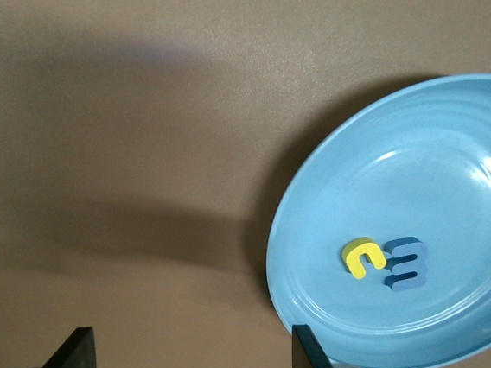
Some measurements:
(1) Would a sideways shift to the camera's right take the gripper toward or away from the blue letter? Answer in JSON.
Solution: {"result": "toward"}
(2) To spot the blue letter near the end of an edge-to-edge sweep of the photo, should the sweep begin at the right or left edge? Answer in JSON.
Solution: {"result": "left"}
